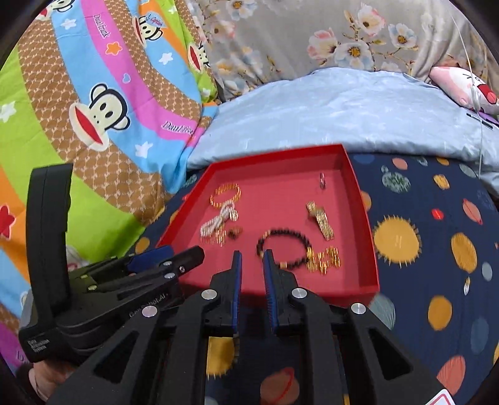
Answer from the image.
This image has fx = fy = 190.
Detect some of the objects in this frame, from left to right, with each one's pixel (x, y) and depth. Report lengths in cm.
- gold bracelet: [224, 187]; 35.8 cm
- white pearl necklace: [227, 210]; 29.2 cm
- red box: [276, 188]; 31.6 cm
- black bead bracelet: [305, 241]; 21.7 cm
- gold chain: [321, 262]; 19.3 cm

